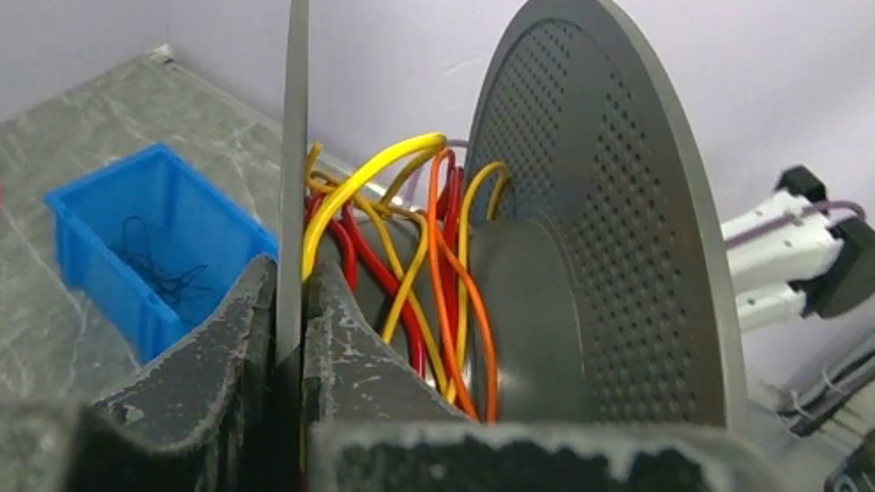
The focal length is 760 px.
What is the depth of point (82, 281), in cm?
81.0
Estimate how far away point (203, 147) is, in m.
1.042
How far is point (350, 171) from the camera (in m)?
1.071
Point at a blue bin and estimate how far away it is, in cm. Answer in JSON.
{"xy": [159, 242], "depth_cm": 88.9}
